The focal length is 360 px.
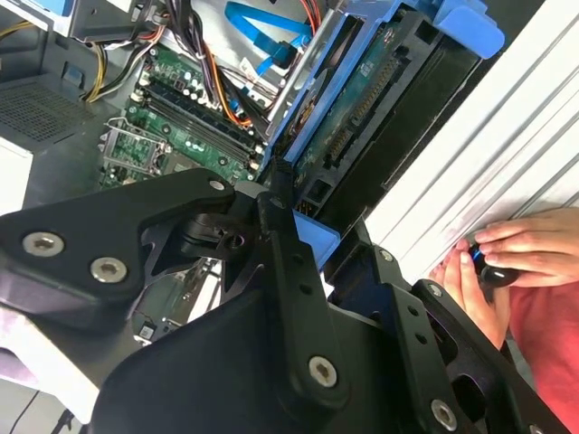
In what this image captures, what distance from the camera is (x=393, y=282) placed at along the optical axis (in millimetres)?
115

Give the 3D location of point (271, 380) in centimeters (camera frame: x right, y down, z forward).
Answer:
(-0.3, 3.1, 6.8)

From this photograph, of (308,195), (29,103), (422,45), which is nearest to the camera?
(422,45)

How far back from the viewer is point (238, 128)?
40.3cm

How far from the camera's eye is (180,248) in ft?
0.350

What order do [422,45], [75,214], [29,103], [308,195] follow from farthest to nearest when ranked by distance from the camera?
[29,103] → [308,195] → [422,45] → [75,214]

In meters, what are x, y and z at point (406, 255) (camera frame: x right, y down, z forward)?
(0.167, 0.058, 0.503)

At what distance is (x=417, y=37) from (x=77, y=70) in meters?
0.430

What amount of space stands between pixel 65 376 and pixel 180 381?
22 mm

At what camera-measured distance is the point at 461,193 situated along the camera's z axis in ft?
1.480

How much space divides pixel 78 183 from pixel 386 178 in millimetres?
407

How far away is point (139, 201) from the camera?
8.9 cm

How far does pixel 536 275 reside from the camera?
436 millimetres

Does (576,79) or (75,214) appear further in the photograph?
(576,79)

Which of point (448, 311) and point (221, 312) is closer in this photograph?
point (221, 312)

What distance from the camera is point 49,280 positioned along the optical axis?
61 millimetres

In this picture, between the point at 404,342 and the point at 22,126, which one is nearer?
the point at 404,342

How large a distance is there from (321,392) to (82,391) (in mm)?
42

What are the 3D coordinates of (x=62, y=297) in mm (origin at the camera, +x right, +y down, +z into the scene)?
(-39, 14, 62)

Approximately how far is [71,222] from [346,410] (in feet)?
0.217

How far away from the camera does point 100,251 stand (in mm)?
71

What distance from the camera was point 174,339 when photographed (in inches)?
2.63
